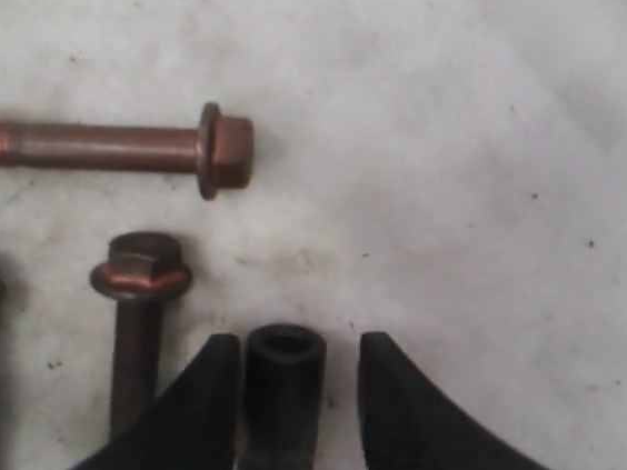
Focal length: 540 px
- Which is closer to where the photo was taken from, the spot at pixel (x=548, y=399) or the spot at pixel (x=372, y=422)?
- The spot at pixel (x=372, y=422)
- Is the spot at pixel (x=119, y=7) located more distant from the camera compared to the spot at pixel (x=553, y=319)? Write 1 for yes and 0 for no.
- 0
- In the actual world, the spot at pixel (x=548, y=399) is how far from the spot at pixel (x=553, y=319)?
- 2.2 cm
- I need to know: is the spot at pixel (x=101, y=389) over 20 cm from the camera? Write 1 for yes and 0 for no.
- 0
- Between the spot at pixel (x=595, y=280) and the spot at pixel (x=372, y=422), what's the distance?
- 7.0 cm
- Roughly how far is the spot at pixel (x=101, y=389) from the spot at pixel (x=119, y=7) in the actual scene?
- 8.6 cm
